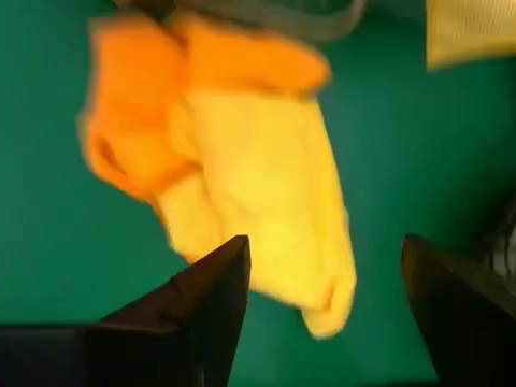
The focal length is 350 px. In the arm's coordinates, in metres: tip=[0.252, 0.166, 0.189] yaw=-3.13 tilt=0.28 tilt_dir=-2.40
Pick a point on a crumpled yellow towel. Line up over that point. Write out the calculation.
Crumpled yellow towel: pixel (266, 184)
Where the gripper would land: (266, 183)
Error right in the image ~ 0.000 m
Error up in the image ~ -0.001 m
Image right, in the arm's axes = (cos(yaw), sin(yaw)) = (cos(-3.13), sin(-3.13)) = (-1.000, -0.012)
Image up, in the arm's axes = (-sin(yaw), cos(yaw)) = (0.012, -1.000)
Move = error right * image right + error up * image up = 0.000 * (-1.000, -0.012) + (-0.001) * (0.012, -1.000) = (0.000, 0.001) m
Target = tip + move = (0.252, 0.166) + (0.000, 0.001) = (0.252, 0.167) m
Length of the move = sqrt(0.000**2 + 0.001**2) = 0.001 m
Lined up before moving (within 0.02 m)? 0.001 < 0.02, so yes
